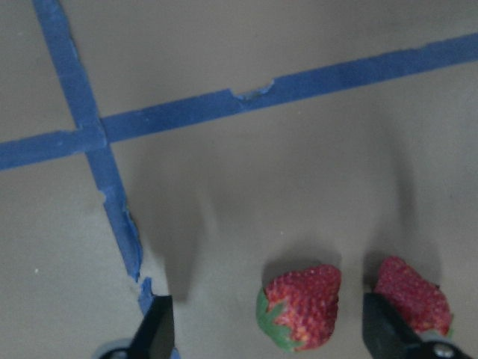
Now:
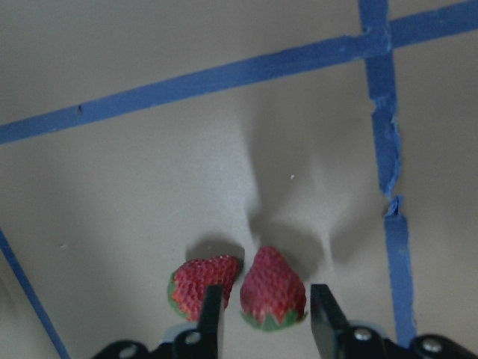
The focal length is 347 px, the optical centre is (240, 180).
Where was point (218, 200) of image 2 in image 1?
out of view
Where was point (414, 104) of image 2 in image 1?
[141, 193]
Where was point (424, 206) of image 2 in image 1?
[172, 284]
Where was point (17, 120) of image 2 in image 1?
out of view
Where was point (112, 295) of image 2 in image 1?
out of view
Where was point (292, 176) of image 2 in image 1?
[36, 270]
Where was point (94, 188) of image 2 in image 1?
out of view
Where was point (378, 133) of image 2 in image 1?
[114, 221]
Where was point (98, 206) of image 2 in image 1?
out of view
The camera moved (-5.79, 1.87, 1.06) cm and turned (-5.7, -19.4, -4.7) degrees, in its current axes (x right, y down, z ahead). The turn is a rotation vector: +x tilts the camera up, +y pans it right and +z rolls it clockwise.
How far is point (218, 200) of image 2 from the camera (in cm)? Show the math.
In image 1: out of view, so can't triangulate
Depth by eye ≈ 17.2 cm
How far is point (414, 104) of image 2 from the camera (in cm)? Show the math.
In image 1: (141, 193)
Lens distortion: small
Corrected for the turn = (141, 193) rotated by (5.7, 19.4, 4.7) degrees = (262, 155)
Parallax in x = 262 - 414 = -152 px
Pixels from centre = 262 - 240 = 22 px
Depth = (focal length × move right - pixels from centre × move ahead) / parallax = (347 × (-5.79) - 22 × 1.06) / (-152) = (-2009.13 - 23.32) / (-152) = -2032.45 / (-152) = 13.4 cm
